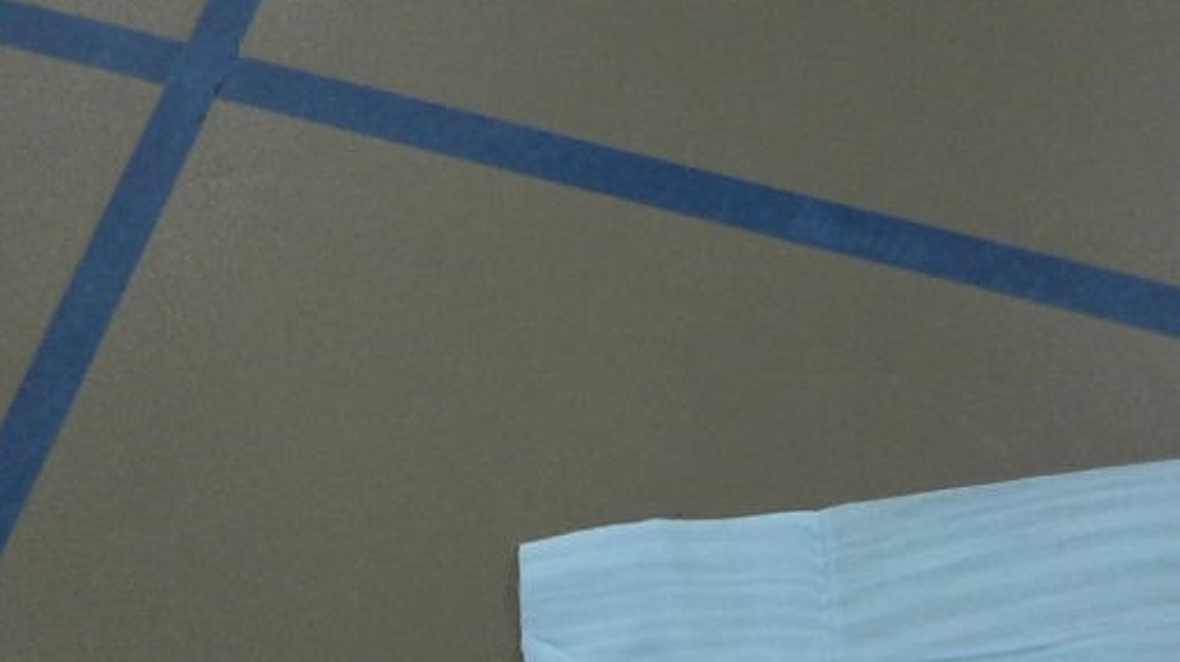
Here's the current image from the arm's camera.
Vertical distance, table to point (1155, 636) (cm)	0.0
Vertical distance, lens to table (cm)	17.2
